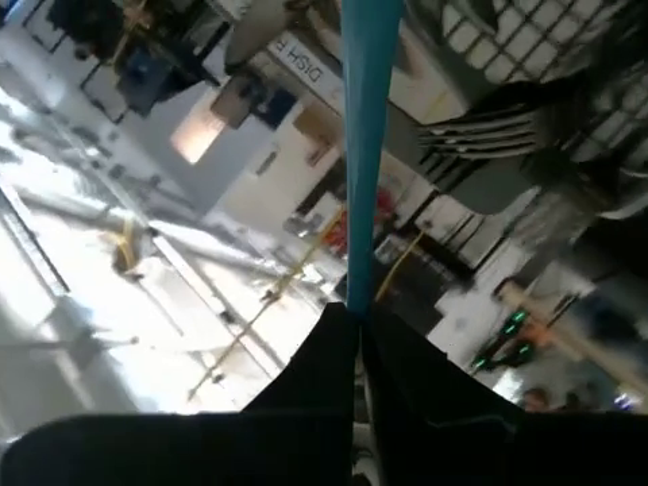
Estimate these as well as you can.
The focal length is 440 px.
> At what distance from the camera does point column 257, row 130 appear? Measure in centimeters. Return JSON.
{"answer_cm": 520.2}
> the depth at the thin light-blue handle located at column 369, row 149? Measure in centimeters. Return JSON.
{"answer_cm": 8.7}
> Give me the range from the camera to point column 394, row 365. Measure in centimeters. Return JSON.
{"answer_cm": 7.5}
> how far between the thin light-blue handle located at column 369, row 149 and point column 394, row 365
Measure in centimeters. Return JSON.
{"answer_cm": 4.1}
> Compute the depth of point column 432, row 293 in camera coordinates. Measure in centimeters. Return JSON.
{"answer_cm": 289.2}
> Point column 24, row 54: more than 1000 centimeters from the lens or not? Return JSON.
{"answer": false}
